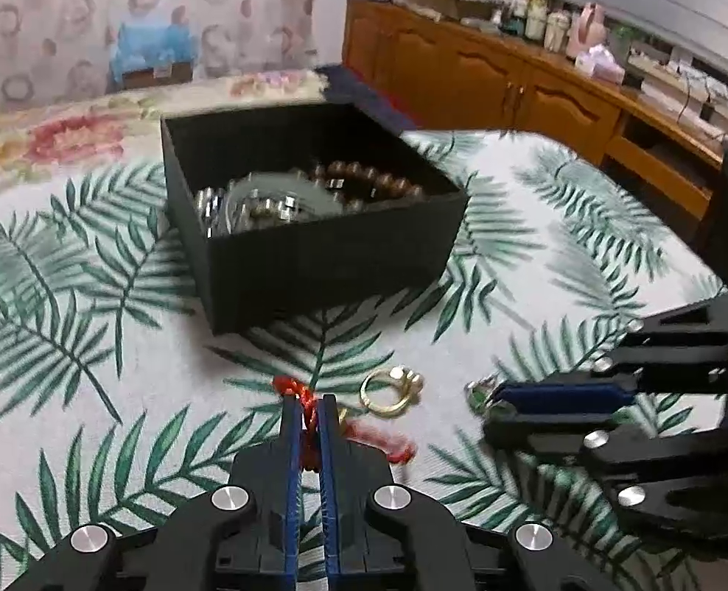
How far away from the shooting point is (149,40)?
1561 millimetres

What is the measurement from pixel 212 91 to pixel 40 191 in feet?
3.597

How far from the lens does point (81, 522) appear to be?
0.121 metres

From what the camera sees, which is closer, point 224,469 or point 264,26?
point 224,469

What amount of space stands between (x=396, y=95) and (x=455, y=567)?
2.057m

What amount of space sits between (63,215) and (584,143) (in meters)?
1.383

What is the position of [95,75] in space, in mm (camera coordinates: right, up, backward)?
(-1141, 976, -1554)

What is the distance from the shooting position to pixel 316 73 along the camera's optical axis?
1.405 metres

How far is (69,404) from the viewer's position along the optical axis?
0.154 m

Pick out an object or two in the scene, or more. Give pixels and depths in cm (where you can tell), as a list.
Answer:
- red cord bracelet (387, 441)
- wooden cabinet (531, 104): 134.4 cm

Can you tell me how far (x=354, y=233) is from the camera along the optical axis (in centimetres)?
19.1

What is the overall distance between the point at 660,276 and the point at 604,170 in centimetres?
111.9

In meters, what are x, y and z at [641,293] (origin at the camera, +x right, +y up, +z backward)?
(0.199, 0.002, -0.281)

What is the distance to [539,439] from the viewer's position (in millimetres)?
158

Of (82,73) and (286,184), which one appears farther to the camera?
(82,73)

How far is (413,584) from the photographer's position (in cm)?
6.1

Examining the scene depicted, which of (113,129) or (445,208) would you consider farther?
(113,129)

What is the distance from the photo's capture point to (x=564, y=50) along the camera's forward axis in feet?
4.663
